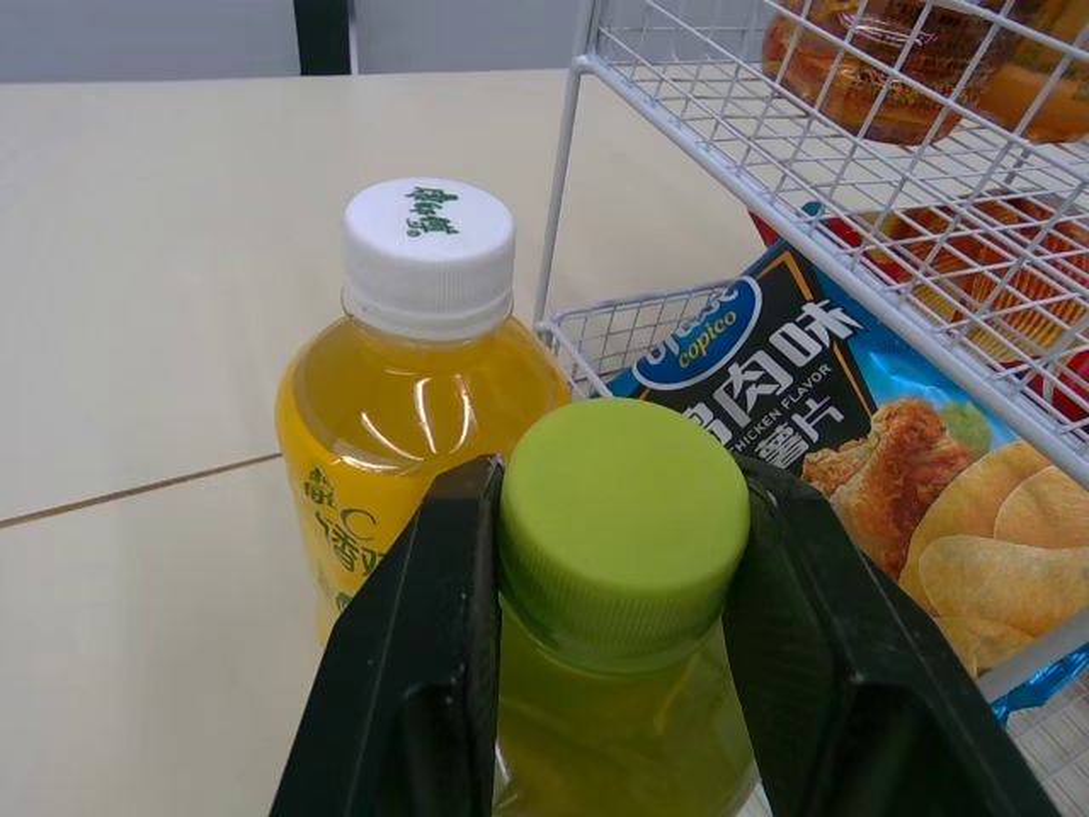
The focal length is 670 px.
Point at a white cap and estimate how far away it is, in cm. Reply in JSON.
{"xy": [429, 239], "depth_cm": 10.6}
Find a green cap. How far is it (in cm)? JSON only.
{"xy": [625, 502], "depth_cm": 8.0}
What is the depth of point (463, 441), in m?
0.12
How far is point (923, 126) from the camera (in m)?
0.18
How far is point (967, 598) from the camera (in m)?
0.17
